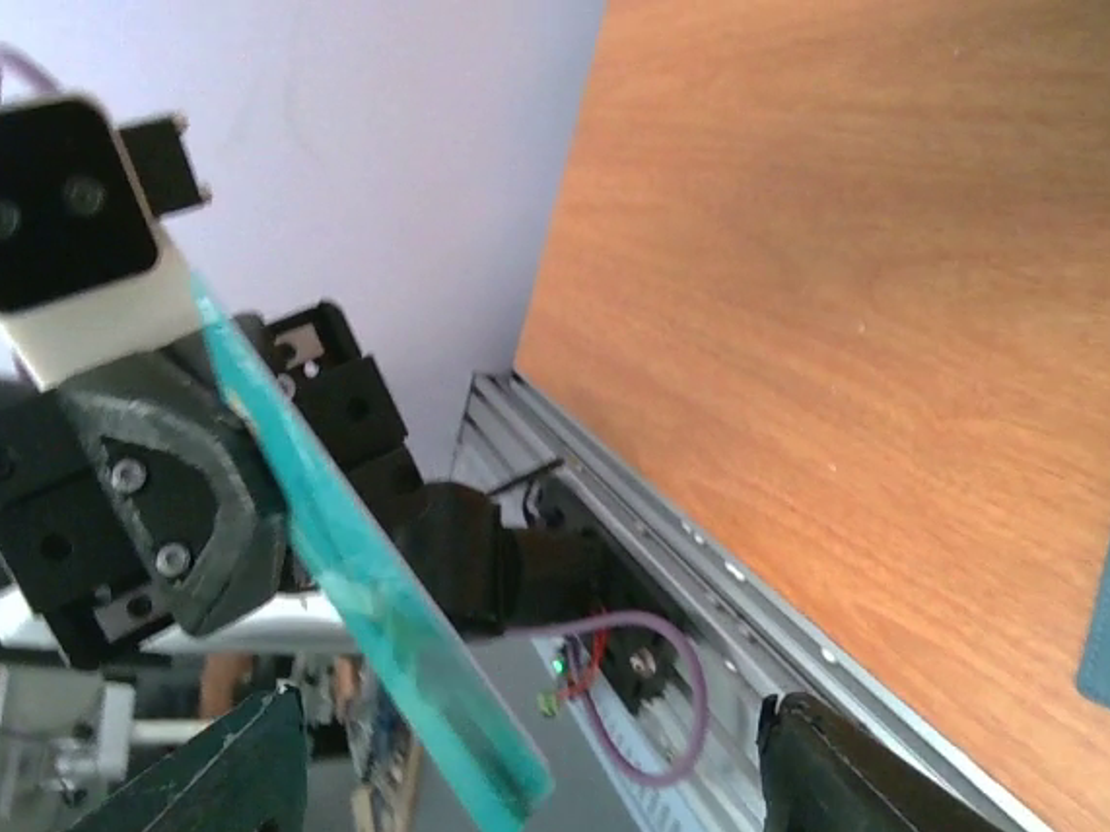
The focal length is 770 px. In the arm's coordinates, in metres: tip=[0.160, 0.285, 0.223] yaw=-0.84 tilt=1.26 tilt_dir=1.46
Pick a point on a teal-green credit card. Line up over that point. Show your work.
Teal-green credit card: at (413, 650)
Going straight down, the gripper lands at: (532, 731)
Offset right in the picture ≈ -0.013 m
Offset up in the picture ≈ 0.011 m
Picture right, in the arm's axes = (cos(yaw), sin(yaw)) = (cos(-0.84), sin(-0.84)) = (0.667, -0.745)
Picture up, in the arm's axes = (-sin(yaw), cos(yaw)) = (0.745, 0.667)
Move = offset right × picture right + offset up × picture up = -0.013 × (0.667, -0.745) + 0.011 × (0.745, 0.667) = (0.000, 0.017) m
Goal = tip + move = (0.160, 0.285) + (0.000, 0.017) = (0.160, 0.302) m
Length of the move = √(0.000² + 0.017²) = 0.017 m
Lined up already (within 0.02 m)? 0.017 < 0.02, so yes
